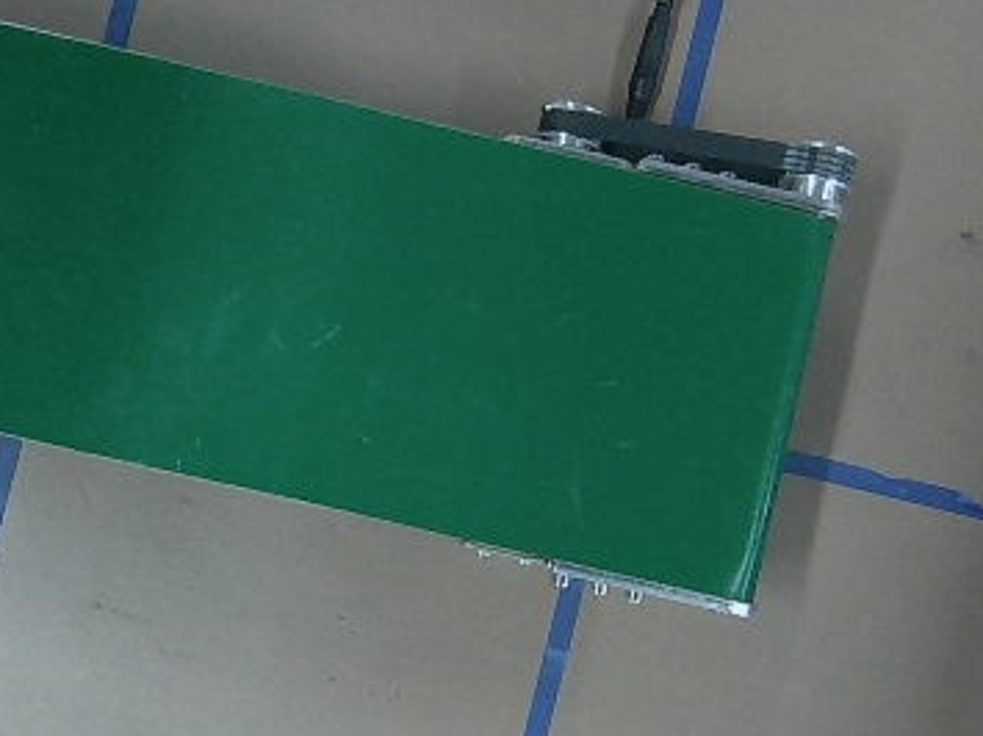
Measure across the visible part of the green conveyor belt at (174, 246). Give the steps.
True span ≈ 14.4 cm
Edge pixels: (126, 458), (214, 75)
Span in the image = √((214 - 126)² + (458 - 75)²) = 393 px
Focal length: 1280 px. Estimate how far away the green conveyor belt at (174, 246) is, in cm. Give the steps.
Depth = focal length × true span / span in the image = 1280 × 14.4 / 393 = 46.9 cm
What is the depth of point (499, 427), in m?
0.47
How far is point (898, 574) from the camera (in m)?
0.55
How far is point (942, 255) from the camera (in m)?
0.56
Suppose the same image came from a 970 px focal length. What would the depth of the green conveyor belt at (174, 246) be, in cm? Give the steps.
Depth = focal length × true span / span in the image = 970 × 14.4 / 393 = 35.5 cm
